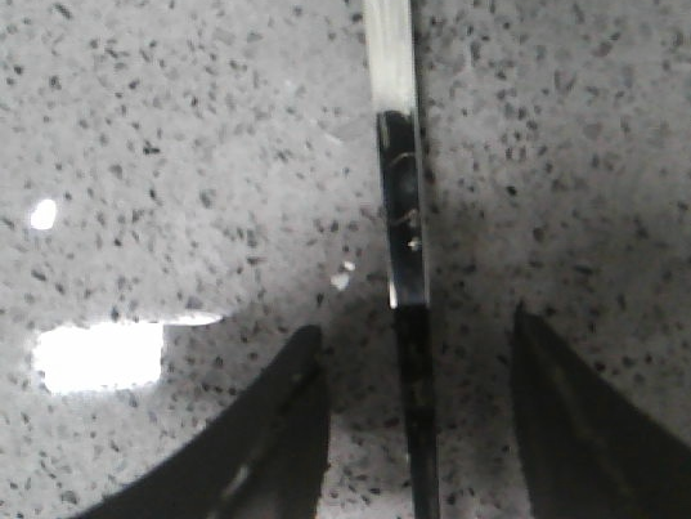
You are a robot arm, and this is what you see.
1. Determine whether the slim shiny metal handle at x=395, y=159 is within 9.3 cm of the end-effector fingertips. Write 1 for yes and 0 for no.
1
